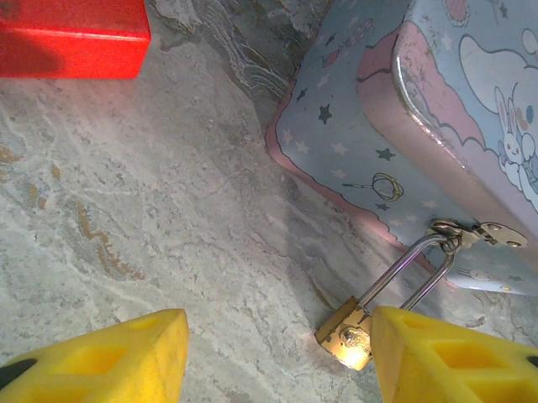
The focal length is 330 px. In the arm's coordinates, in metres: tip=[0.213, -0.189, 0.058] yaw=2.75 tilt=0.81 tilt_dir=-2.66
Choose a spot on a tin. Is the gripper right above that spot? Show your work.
Tin: at (437, 126)
Spot straight below the gripper: (214, 304)
Offset right in the picture ≈ 0.034 m
Offset up in the picture ≈ 0.056 m
Picture right, in the arm's axes = (cos(yaw), sin(yaw)) = (cos(2.75), sin(2.75)) = (-0.924, 0.382)
Picture up, in the arm's axes = (-sin(yaw), cos(yaw)) = (-0.382, -0.924)
Move = offset right × picture right + offset up × picture up = 0.034 × (-0.924, 0.382) + 0.056 × (-0.382, -0.924) = (-0.053, -0.039) m
Target = tip + move = (0.213, -0.189) + (-0.053, -0.039) = (0.160, -0.228) m
Distance to move = √((-0.053)² + (-0.039)²) = 0.066 m
Lined up (within 0.02 m)? 0.066 ≥ 0.02, so no
